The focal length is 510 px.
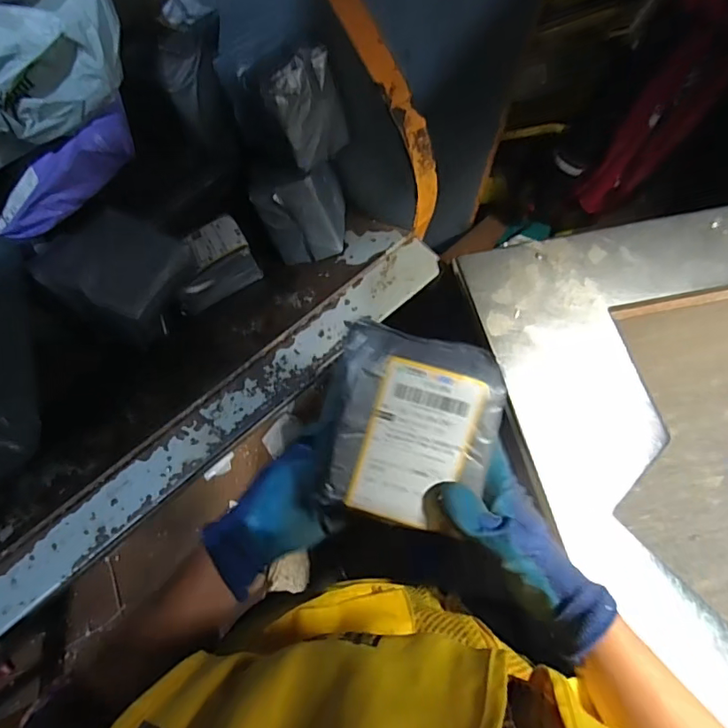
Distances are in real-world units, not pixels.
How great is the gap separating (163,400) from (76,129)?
0.316 metres

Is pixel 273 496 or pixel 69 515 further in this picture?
pixel 69 515

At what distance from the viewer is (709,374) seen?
2.180 ft

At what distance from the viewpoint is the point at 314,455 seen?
1.491 feet

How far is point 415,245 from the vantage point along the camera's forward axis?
0.686m

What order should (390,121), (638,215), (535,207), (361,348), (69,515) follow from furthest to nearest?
(535,207) > (638,215) > (390,121) > (69,515) > (361,348)

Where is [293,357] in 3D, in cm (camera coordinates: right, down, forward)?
(-9.1, -0.9, 61.4)

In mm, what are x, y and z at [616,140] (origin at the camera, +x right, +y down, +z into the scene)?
(567, -519, 1234)

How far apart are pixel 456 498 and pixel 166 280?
0.393m

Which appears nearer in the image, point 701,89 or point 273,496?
point 273,496

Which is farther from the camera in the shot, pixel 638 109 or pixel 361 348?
pixel 638 109

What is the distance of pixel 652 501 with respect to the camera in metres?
0.610

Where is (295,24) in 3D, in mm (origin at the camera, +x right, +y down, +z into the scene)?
(-85, -404, 575)

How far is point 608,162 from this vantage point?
1.269m

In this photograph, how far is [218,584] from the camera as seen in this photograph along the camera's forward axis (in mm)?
423

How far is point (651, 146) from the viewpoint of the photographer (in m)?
1.193

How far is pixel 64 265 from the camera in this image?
0.527 metres

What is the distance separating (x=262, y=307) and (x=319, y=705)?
489mm

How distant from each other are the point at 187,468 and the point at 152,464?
40mm

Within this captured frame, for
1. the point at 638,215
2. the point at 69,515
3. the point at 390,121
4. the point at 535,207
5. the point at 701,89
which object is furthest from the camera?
the point at 535,207

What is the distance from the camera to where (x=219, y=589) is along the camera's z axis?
0.422 m

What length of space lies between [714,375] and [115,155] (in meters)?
0.716

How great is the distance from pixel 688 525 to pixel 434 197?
465 millimetres
